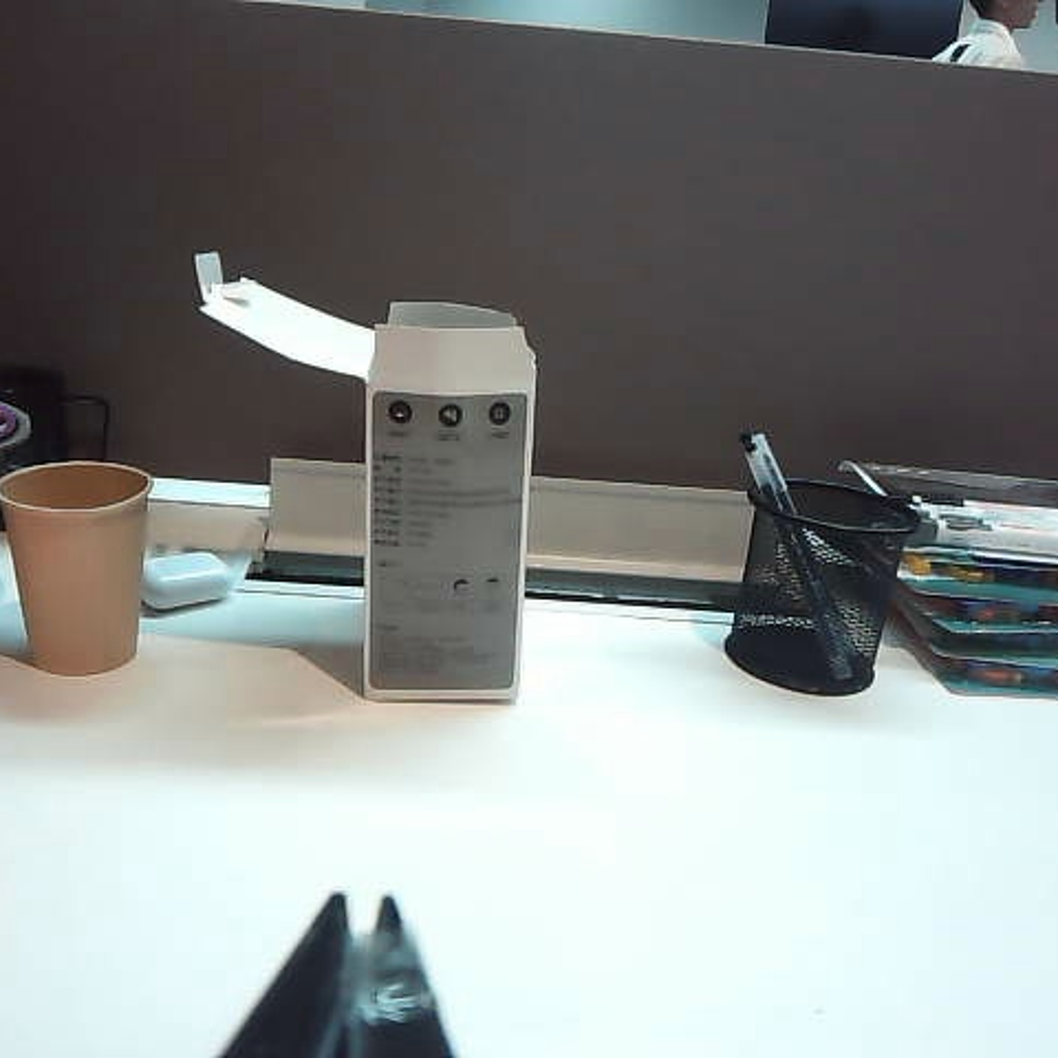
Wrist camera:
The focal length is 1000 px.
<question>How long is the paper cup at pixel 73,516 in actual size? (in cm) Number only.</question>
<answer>11.2</answer>
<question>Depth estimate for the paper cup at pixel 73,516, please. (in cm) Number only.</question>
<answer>47.5</answer>
